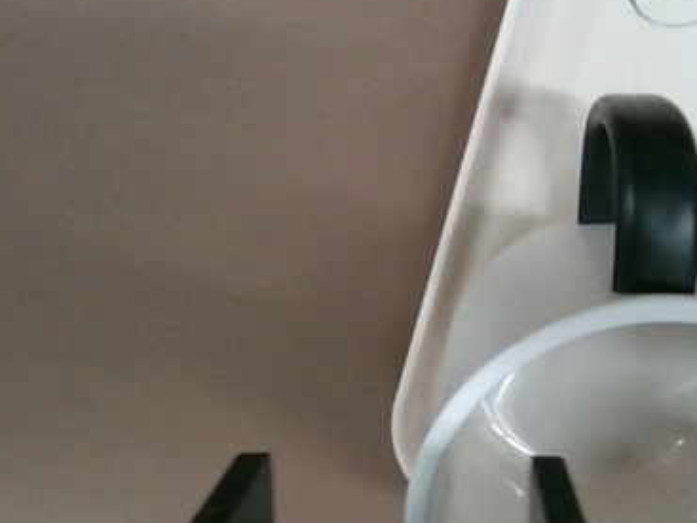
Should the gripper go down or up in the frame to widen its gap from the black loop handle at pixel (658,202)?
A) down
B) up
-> A)
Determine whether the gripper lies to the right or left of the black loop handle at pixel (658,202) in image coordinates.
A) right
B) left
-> B)
